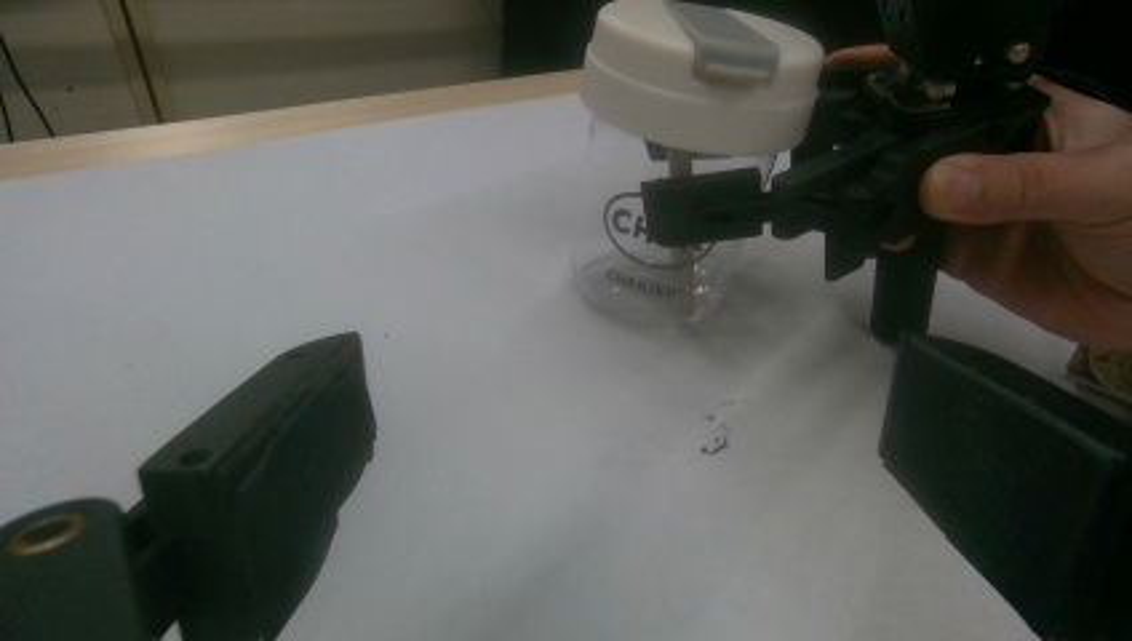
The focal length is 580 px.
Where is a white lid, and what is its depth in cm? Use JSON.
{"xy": [698, 73], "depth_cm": 17.1}
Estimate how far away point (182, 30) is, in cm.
122.5
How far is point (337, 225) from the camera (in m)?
0.284
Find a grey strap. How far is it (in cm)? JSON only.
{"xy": [738, 52], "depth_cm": 16.9}
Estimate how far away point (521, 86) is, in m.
0.548
